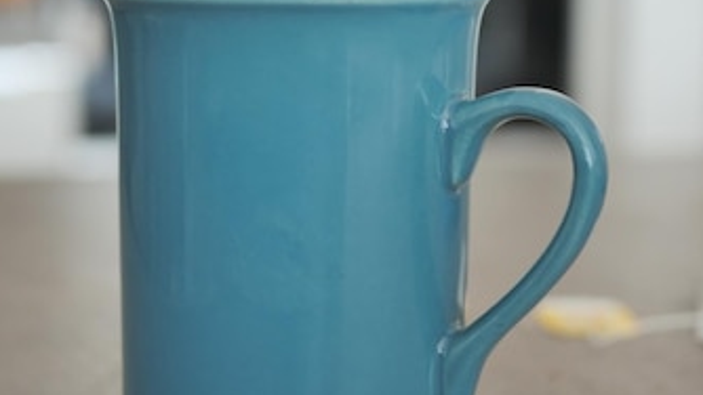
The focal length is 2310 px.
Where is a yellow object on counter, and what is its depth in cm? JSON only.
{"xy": [588, 318], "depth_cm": 68.6}
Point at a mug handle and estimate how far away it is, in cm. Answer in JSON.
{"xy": [565, 240], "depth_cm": 50.4}
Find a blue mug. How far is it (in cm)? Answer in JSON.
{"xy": [308, 244], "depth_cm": 49.9}
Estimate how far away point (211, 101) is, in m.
0.50
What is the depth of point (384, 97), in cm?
50.0
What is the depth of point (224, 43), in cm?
49.7
